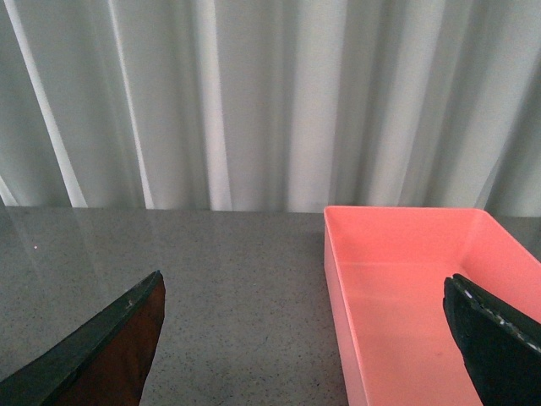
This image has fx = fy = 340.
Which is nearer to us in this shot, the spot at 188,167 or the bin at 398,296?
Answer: the bin at 398,296
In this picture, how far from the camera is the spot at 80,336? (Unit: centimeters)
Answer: 7.1 centimeters
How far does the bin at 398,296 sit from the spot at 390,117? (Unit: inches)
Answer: 12.6 inches
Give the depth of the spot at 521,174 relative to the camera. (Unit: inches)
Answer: 26.9 inches
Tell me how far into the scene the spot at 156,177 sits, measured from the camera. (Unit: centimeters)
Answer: 68.5 centimeters
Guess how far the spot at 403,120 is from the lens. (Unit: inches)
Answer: 23.8 inches
